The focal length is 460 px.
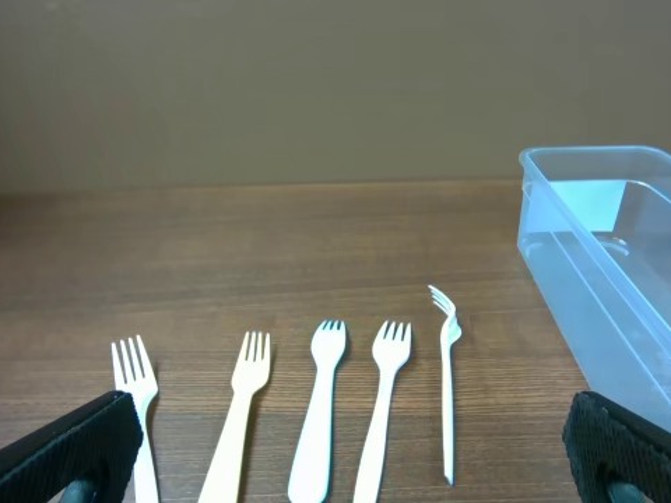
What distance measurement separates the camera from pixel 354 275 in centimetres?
43.5

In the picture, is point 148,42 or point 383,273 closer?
point 383,273

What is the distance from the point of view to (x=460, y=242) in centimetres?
47.6

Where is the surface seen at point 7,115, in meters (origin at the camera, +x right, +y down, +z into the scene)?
(-0.428, -0.178, 0.607)

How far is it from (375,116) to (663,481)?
1.817ft

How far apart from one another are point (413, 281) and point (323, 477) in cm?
20.8

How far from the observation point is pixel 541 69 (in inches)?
21.00

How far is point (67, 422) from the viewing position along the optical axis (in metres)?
0.08

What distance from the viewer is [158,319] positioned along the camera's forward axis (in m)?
0.40

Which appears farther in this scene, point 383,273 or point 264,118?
point 264,118

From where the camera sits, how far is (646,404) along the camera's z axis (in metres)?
0.23

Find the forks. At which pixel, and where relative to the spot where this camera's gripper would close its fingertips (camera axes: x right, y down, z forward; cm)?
(325, 405), offset (-1.0, 6.9, 20.8)

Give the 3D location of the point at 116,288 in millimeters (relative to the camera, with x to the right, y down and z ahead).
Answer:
(-209, 35, 442)

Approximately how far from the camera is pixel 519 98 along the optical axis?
0.56 m

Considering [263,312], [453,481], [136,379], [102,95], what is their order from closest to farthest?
1. [453,481]
2. [136,379]
3. [263,312]
4. [102,95]

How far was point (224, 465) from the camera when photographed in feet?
0.89

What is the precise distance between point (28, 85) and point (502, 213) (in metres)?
0.61

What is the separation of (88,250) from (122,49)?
0.25 m
